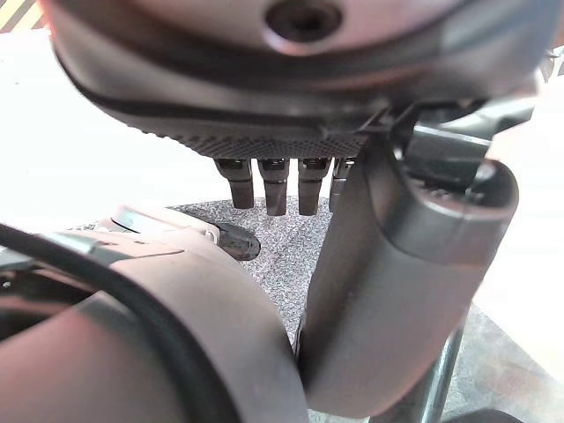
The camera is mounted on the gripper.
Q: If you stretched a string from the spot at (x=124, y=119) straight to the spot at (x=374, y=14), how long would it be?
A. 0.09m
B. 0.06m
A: B
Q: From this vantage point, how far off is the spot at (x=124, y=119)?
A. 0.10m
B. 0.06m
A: B
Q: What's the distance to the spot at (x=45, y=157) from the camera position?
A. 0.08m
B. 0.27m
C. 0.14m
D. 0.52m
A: D
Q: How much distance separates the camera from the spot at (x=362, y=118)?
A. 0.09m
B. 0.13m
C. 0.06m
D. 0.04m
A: C
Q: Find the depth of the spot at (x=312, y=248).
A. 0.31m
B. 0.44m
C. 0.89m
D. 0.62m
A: D
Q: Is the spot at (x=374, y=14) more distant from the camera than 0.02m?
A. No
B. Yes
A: B
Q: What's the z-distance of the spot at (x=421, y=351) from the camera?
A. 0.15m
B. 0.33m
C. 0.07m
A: C
